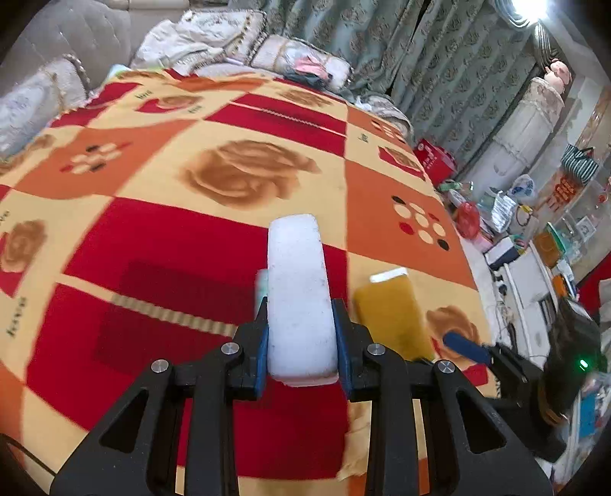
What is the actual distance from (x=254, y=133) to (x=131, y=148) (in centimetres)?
23.7

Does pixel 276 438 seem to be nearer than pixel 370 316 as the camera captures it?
Yes

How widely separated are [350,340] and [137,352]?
0.177 metres

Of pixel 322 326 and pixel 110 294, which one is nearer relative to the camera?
pixel 322 326

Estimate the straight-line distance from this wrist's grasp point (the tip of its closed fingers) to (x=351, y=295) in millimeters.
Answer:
144

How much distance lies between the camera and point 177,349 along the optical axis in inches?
6.49

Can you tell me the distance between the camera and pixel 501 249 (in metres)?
1.445

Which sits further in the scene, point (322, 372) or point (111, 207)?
point (111, 207)

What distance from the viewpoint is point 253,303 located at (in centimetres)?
21.7

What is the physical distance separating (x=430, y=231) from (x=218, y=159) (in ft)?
1.328

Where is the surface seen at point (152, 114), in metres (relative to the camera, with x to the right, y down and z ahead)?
(-0.362, -0.326, 0.413)

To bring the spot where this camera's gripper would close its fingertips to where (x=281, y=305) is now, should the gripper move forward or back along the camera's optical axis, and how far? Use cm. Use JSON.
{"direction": "back", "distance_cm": 3.2}

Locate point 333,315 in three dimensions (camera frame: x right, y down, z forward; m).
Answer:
(0.013, 0.029, 0.098)

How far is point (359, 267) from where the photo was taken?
0.292 m

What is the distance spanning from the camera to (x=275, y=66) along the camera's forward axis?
3.712 feet

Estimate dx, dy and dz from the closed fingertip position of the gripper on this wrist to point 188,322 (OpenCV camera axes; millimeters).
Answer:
(-100, 30, 52)

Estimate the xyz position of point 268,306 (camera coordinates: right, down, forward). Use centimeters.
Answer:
(-1.5, 2.5, 10.0)

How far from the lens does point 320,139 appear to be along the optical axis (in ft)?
1.604

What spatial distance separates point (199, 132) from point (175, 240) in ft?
0.809

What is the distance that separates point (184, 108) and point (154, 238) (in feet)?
1.312

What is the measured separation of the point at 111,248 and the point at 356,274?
0.286 m

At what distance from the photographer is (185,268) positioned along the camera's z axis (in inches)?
8.32

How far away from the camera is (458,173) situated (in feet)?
6.609

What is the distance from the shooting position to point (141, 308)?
17.1 centimetres

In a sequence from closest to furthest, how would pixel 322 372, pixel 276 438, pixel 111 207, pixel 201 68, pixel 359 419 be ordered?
1. pixel 322 372
2. pixel 276 438
3. pixel 359 419
4. pixel 111 207
5. pixel 201 68

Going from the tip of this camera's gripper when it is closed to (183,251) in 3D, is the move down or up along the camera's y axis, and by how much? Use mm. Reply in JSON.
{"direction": "up", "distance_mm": 33}

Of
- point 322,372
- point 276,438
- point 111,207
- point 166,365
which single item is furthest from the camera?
point 111,207
